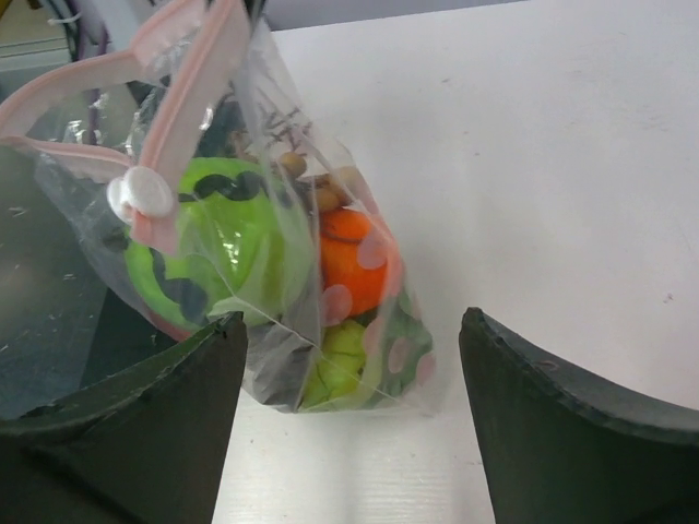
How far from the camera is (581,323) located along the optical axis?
1.329 ft

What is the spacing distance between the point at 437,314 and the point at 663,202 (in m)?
0.258

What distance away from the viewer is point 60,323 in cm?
47.7

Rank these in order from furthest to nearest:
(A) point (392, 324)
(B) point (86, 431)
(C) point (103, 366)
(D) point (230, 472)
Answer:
(C) point (103, 366) > (D) point (230, 472) > (A) point (392, 324) > (B) point (86, 431)

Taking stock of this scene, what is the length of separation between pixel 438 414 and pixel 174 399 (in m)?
0.325

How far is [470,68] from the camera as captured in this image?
0.602m

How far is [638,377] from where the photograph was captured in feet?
1.233

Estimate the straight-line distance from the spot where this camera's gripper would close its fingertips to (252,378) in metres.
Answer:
0.111

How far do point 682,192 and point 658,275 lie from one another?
0.107 meters

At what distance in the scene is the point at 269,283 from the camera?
195 mm

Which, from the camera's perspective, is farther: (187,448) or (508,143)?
(508,143)

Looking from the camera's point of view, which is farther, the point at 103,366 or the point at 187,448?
the point at 103,366

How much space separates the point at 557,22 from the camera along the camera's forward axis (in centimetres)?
63.2

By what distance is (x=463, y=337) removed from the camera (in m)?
0.144

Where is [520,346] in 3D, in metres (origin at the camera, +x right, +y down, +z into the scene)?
(0.039, 0.020, 0.108)

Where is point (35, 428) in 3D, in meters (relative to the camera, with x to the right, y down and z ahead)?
(-0.041, 0.022, 0.060)

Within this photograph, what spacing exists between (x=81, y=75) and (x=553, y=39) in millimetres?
587

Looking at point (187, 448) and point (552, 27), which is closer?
point (187, 448)

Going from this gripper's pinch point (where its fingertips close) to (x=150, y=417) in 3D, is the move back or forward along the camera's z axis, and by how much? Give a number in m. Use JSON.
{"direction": "back", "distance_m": 0.070}

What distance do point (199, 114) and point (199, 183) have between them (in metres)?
0.039

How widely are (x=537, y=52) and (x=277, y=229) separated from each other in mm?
557

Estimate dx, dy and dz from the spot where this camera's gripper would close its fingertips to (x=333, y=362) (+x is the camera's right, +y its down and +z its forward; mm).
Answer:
(-9, 42, 128)

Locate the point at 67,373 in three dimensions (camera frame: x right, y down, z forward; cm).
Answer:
(-27.1, 10.7, 44.5)

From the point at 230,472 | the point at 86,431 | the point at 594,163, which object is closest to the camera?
the point at 86,431

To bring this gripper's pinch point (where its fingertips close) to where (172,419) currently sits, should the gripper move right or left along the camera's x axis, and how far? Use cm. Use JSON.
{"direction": "left", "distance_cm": 3.2}

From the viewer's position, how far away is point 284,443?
0.384m

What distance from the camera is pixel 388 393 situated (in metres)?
0.333
